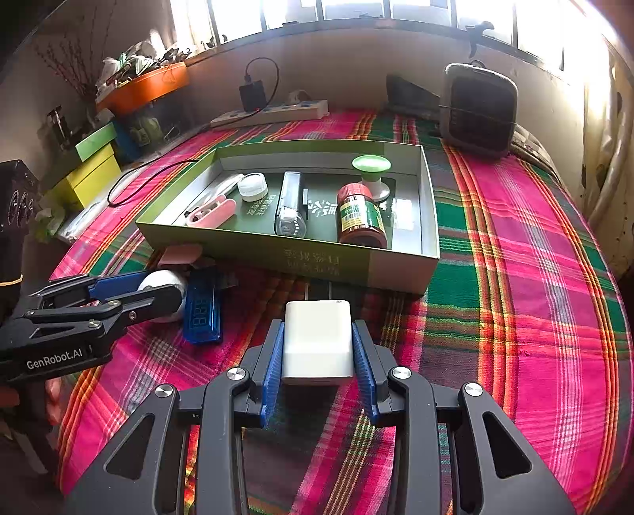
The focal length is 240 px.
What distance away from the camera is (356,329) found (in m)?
0.109

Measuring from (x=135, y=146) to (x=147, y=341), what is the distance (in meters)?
0.626

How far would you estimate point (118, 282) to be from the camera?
14.2 centimetres

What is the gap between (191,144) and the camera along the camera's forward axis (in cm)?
42.8

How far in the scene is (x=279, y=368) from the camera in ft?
0.321

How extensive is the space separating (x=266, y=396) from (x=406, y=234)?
150 mm

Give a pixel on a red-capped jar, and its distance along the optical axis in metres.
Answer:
[359,216], 0.145 metres

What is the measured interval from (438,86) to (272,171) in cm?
39.9

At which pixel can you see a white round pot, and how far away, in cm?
(252, 186), 21.6 cm

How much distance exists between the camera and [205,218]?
0.190 metres

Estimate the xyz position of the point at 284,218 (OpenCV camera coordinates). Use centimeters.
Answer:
(-2.1, -3.2, 16.0)

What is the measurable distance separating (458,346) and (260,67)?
2.070ft

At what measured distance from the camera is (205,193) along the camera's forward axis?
25.4 centimetres

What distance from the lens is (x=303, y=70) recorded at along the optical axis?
41.1 centimetres

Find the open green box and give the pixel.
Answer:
(396,269)

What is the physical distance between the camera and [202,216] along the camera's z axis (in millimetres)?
199

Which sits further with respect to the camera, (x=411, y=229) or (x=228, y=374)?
(x=411, y=229)

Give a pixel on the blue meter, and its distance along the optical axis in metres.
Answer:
(202,313), 0.135 metres

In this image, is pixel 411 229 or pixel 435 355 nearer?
pixel 435 355

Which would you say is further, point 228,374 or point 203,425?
point 228,374

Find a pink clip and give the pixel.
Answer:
(210, 210)

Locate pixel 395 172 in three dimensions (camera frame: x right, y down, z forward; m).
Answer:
(0.082, -0.095, 0.227)

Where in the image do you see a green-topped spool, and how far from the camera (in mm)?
(373, 174), 184 mm
